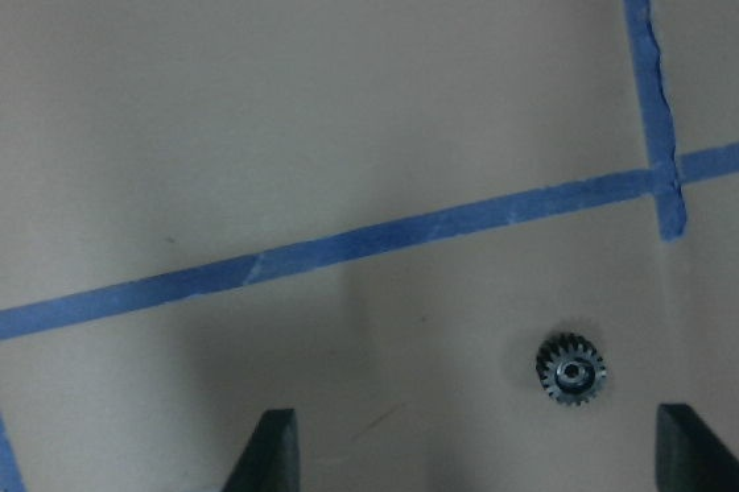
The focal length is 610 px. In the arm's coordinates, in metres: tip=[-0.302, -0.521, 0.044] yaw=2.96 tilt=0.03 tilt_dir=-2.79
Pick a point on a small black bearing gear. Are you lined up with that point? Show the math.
Small black bearing gear: pixel (569, 368)
Going straight down, the gripper lands at: (459, 357)
Offset right in the image: about 0.037 m
Offset up in the image: about -0.003 m
Image right, in the arm's axes = (cos(yaw), sin(yaw)) = (cos(2.96), sin(2.96)) = (-0.984, 0.181)
Image up, in the arm's axes = (-sin(yaw), cos(yaw)) = (-0.181, -0.984)
Move = offset right * image right + offset up * image up = 0.037 * (-0.984, 0.181) + (-0.003) * (-0.181, -0.984) = (-0.036, 0.010) m
New position = tip + move = (-0.302, -0.521) + (-0.036, 0.010) = (-0.338, -0.511) m
Distance to move = sqrt((-0.036)^2 + 0.010^2) = 0.037 m
Lined up (within 0.02 m)? 0.037 >= 0.02, so no
